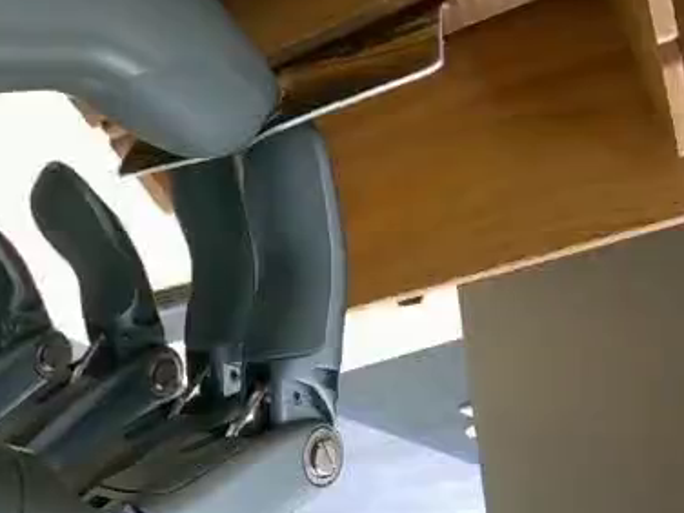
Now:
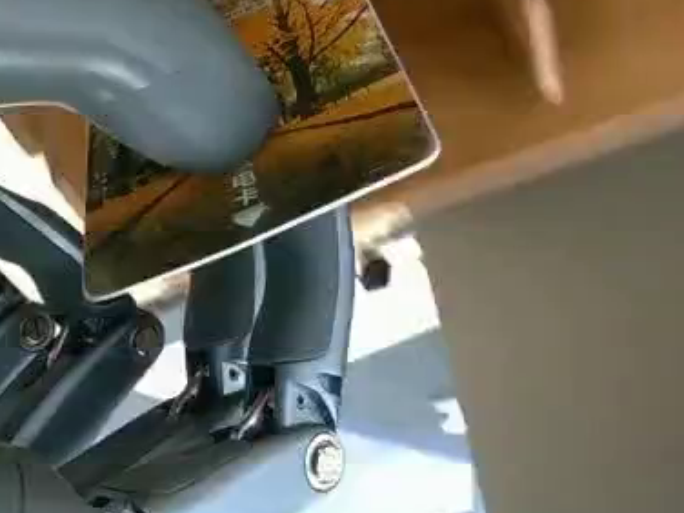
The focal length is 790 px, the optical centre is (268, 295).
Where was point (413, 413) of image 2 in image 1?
[440, 416]
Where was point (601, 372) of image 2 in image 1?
[631, 418]
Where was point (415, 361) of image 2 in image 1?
[446, 365]
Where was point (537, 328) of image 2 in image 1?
[568, 364]
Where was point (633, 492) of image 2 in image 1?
out of view
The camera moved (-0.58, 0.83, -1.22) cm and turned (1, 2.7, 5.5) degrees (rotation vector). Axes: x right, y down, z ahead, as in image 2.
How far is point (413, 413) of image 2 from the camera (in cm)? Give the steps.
Same point in image 1: (440, 416)
Lens distortion: small
Without the rotation = (440, 416) rotated by (-1, -2.7, -5.5) degrees = (413, 414)
Shift in y = 414 - 413 = 1 px, too small to triangulate
Depth ≈ 365.0 cm
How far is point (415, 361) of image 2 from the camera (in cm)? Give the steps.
Same point in image 1: (446, 365)
Lens distortion: small
Without the rotation = (446, 365) rotated by (-1, -2.7, -5.5) degrees = (414, 363)
Shift in y = 363 - 361 = 2 px, too small to triangulate
Depth ≈ 303.3 cm
